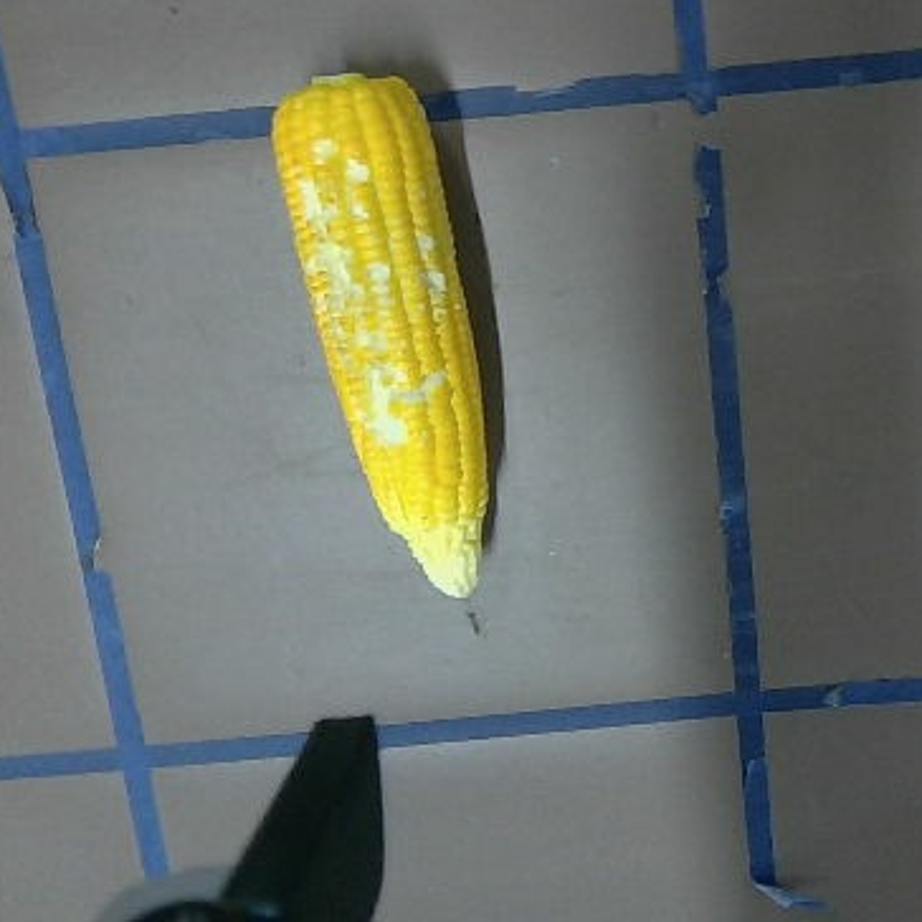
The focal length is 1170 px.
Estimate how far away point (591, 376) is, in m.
0.430
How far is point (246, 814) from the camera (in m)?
0.467
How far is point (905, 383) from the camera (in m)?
0.432
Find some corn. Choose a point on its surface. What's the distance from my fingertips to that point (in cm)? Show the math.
Where the fingertips would meet: pixel (728, 740), depth ≈ 16.0 cm
Corn: pixel (358, 168), depth ≈ 36.3 cm
Forward = object depth - fingertip depth = 36.3 - 16.0 = 20.3 cm
Right of the fingertips ≈ -9.9 cm
Down from the fingertips ≈ -10.4 cm
Distance = √(forward² + right² + down²) = √(20.3² + (-9.9)² + (-10.4)²) = 24.9 cm
